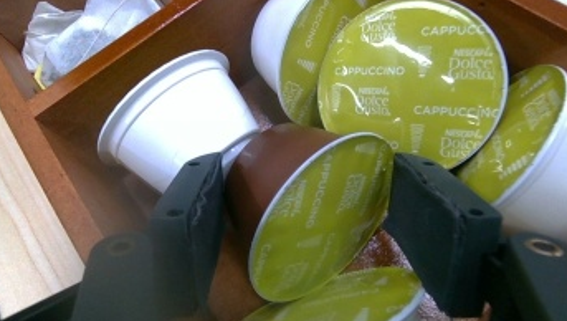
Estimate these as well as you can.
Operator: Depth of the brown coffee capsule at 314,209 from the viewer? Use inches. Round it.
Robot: 3 inches
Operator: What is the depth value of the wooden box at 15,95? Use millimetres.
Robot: 105 millimetres
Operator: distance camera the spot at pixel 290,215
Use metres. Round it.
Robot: 0.08 metres
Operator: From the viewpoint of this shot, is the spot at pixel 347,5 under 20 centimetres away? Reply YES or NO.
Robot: YES
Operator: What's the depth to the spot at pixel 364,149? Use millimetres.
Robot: 81 millimetres
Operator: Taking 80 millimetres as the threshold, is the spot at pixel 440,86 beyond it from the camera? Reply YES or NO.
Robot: YES
